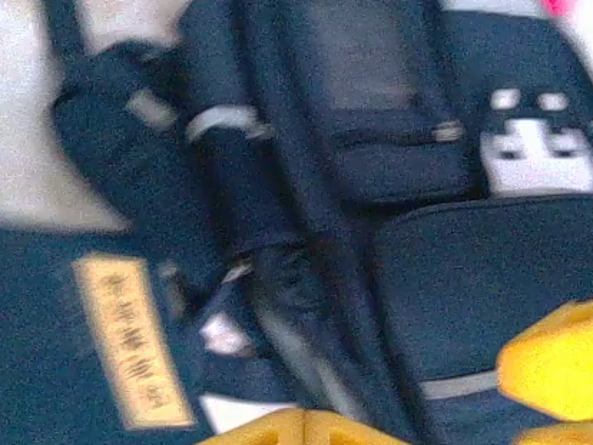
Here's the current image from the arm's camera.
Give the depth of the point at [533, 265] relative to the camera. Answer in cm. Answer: 35.9 cm.
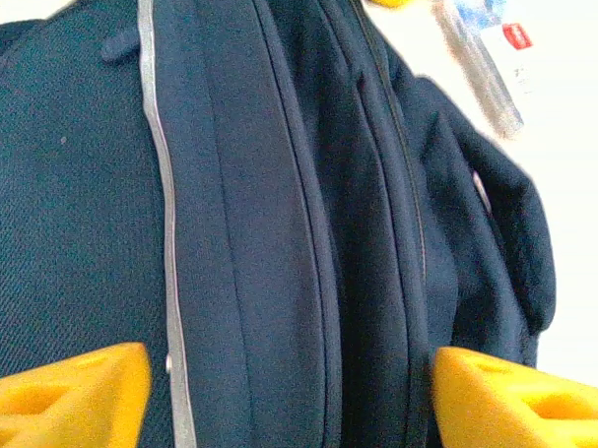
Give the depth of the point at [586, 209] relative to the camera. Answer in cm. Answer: 22.4 cm.
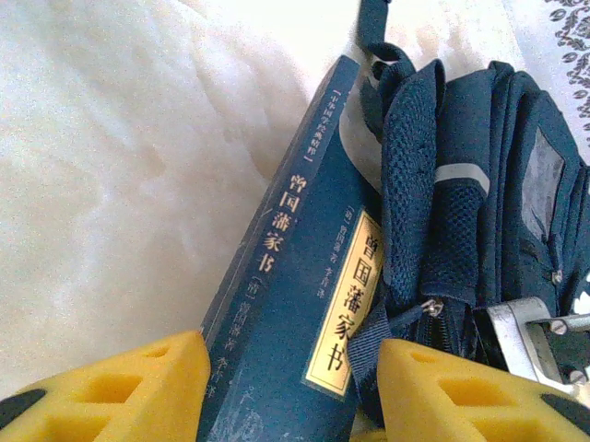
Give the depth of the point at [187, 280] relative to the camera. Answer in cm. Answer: 13.9 cm.
